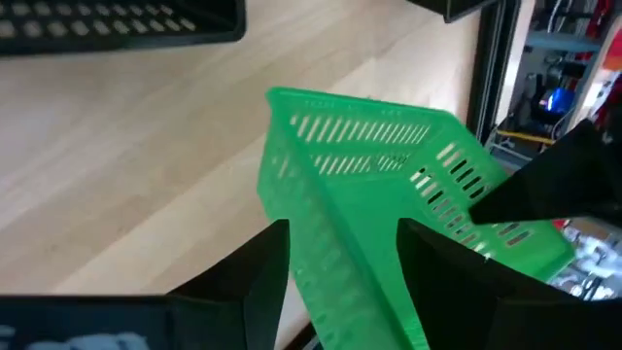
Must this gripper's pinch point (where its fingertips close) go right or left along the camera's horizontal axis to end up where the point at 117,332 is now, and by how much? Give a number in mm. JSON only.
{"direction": "left", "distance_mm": 33}

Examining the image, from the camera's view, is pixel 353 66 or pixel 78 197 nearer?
pixel 78 197

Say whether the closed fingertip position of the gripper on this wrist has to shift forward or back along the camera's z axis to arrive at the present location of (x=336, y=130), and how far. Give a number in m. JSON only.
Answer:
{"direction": "forward", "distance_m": 0.056}

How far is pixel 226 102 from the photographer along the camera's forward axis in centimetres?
21.0

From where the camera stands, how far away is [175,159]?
203mm

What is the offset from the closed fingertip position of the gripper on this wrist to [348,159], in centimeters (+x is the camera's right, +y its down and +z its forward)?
(1.0, -2.9, 7.9)

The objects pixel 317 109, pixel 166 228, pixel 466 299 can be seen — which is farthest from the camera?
pixel 166 228

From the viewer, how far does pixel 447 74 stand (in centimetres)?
39.4

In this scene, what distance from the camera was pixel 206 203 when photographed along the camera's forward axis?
234mm

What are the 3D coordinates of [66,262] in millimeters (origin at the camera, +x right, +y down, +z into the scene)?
(-147, 51, 184)

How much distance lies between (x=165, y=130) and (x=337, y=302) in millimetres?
146

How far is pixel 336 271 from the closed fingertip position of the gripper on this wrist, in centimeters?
1.5

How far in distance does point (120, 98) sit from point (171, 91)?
0.088 ft

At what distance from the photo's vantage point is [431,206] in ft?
0.706

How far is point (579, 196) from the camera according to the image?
6.16 inches

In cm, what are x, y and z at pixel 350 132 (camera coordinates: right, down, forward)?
(2.0, -2.5, 17.2)

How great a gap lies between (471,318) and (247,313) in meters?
0.046

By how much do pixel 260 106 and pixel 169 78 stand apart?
0.067 metres

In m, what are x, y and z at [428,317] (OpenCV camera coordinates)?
(0.031, 0.038, 0.084)

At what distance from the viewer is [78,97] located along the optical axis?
0.508 feet

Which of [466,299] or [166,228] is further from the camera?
[166,228]

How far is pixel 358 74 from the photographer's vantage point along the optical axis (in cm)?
28.4

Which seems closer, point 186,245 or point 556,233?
point 556,233

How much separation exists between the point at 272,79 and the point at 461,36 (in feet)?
0.910

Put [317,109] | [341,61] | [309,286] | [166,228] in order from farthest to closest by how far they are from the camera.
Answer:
[341,61] > [166,228] > [317,109] > [309,286]

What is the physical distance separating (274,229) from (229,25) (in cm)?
9.4

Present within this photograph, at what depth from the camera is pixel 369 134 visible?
18.2 cm
